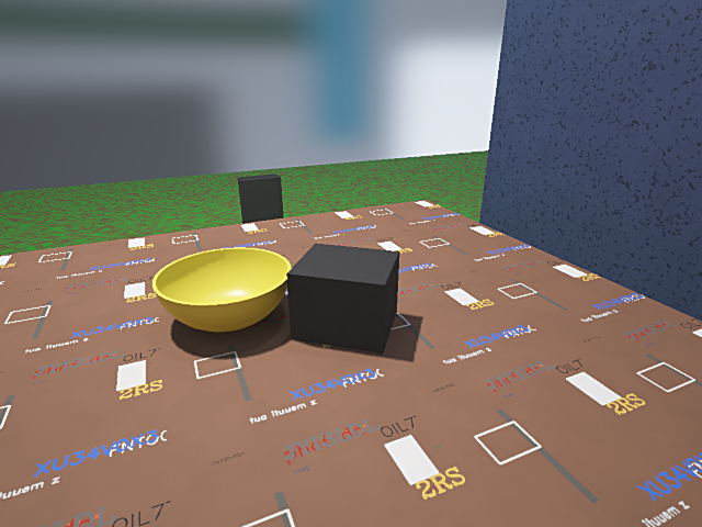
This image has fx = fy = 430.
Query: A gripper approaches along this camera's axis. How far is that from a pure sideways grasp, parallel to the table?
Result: 24 deg.
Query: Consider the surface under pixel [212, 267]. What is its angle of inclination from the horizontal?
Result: 67 deg.
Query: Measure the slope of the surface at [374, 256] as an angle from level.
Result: 0 deg.
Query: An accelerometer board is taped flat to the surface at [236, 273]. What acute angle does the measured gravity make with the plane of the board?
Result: 34 deg.
